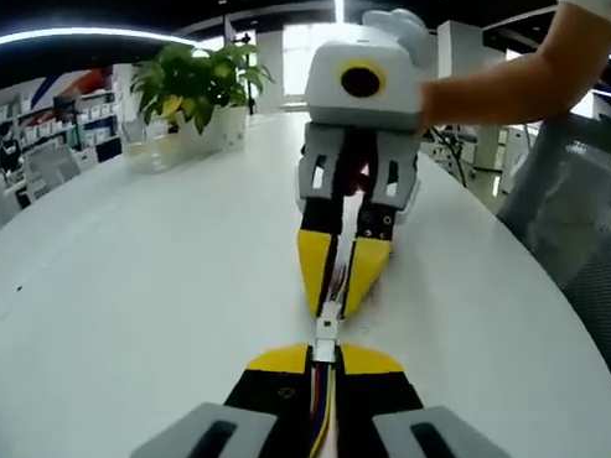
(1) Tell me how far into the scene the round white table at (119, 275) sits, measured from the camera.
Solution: 21.5 cm
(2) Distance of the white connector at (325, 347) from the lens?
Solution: 11.5 cm
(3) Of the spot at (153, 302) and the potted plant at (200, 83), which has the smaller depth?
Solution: The spot at (153, 302)
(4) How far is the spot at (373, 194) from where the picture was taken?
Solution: 15.6 cm
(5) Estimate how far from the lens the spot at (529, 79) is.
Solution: 18.4 cm
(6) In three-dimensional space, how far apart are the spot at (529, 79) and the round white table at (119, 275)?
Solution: 50.7 cm
